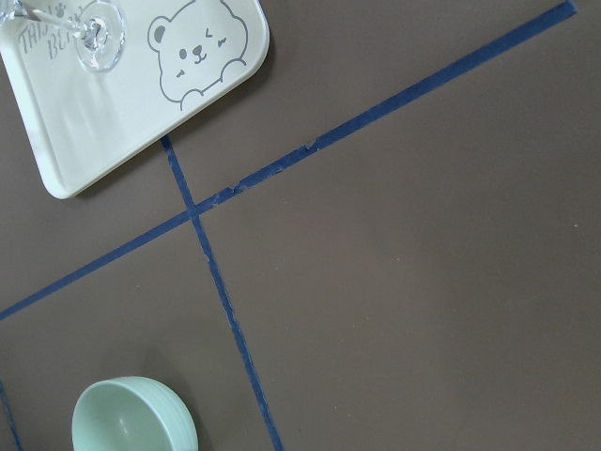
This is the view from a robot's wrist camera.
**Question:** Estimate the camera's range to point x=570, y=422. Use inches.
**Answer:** 11.1 inches

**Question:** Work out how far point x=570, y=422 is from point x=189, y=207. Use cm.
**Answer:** 33.9 centimetres

